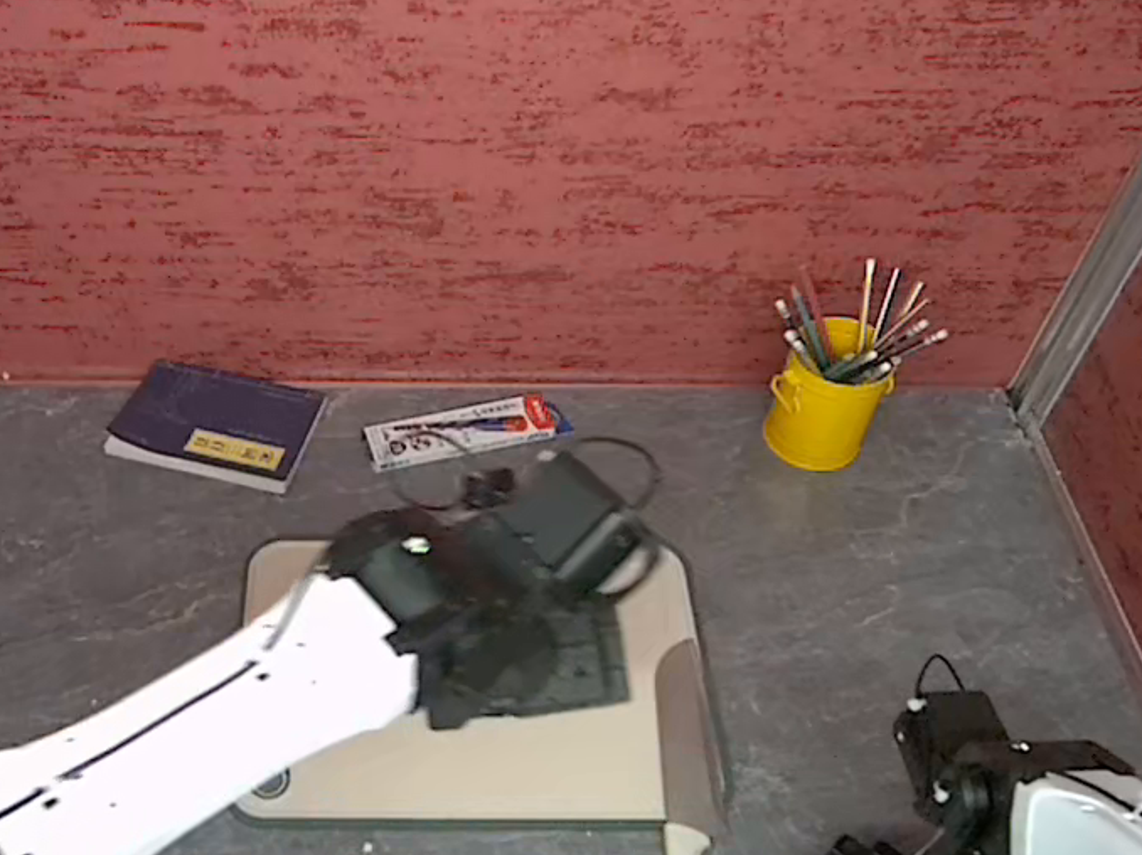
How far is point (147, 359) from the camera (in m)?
1.247
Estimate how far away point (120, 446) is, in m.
1.165
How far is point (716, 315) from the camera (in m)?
1.202
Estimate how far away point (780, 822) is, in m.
0.947
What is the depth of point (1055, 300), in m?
1.188
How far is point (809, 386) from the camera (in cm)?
110.3
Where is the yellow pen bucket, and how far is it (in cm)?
(821, 424), 112.9 cm
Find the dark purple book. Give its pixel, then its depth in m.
(226, 428), 1.184 m
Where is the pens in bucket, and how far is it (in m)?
(893, 320), 1.106 m
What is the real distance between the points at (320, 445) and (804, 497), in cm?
46.8
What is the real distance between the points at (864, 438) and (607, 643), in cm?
57.3
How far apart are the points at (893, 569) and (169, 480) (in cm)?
67.2
